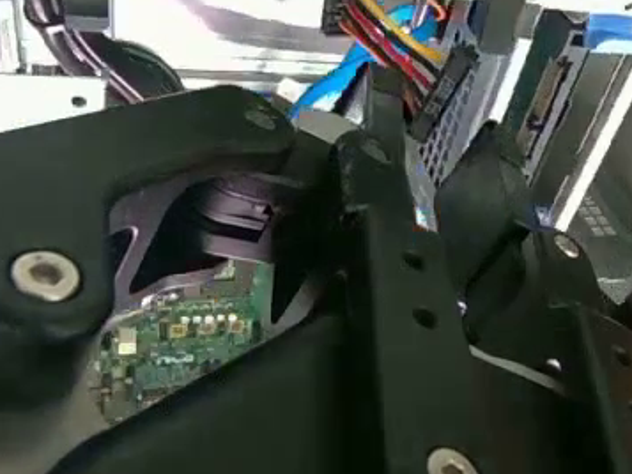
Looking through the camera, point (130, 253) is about 10.0 cm away.
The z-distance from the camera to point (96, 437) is 6.7 cm.
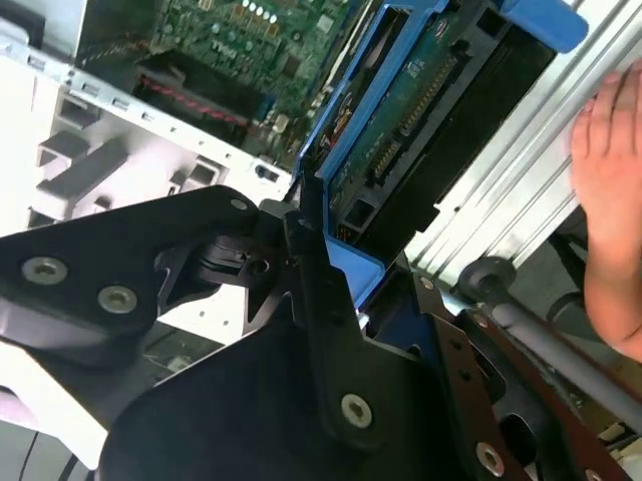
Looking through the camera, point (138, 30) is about 37.0 cm away.
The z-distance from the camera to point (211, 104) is 30.1 cm.
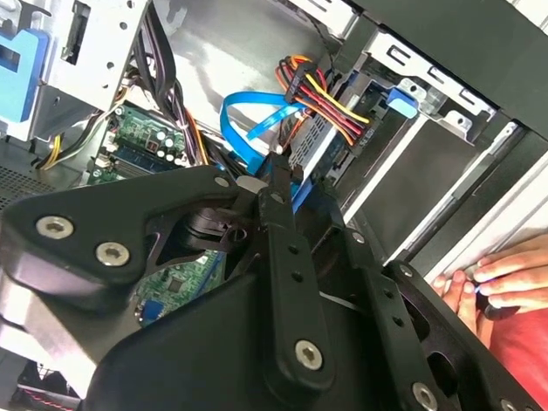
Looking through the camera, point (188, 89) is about 33.4 cm away.
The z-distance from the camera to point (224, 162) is 29.8 cm.
